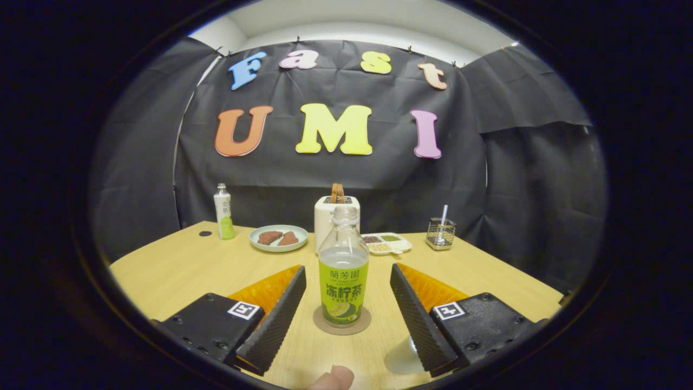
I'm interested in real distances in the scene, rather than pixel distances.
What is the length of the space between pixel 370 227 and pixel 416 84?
96.6cm

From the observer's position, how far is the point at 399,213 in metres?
0.781

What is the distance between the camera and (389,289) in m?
0.312

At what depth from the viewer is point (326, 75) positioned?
0.700m

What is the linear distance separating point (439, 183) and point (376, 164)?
34.6 centimetres

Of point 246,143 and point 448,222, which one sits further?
point 246,143

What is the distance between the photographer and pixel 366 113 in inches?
29.24

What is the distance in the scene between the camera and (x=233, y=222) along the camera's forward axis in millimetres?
680

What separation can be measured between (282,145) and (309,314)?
0.722 metres

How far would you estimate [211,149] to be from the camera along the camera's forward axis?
24.69 inches

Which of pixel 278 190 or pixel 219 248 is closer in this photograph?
pixel 219 248

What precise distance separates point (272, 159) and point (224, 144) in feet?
0.985

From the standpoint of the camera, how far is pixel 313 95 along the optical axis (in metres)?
0.704

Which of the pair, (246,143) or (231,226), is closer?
(231,226)

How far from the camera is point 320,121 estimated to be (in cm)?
71.9

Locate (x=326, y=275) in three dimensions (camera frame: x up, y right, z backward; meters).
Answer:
(-0.101, -0.029, -0.183)

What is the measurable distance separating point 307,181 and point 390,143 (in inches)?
16.56

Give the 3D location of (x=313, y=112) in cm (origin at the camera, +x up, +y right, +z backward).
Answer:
(46.3, -18.0, -71.2)

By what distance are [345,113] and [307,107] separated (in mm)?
187

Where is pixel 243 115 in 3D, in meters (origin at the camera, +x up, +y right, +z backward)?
(0.481, -0.544, -0.651)

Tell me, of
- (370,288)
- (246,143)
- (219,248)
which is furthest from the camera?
(246,143)

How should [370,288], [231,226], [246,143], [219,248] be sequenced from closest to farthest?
[370,288] < [219,248] < [231,226] < [246,143]

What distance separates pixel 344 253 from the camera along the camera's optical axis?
0.183m
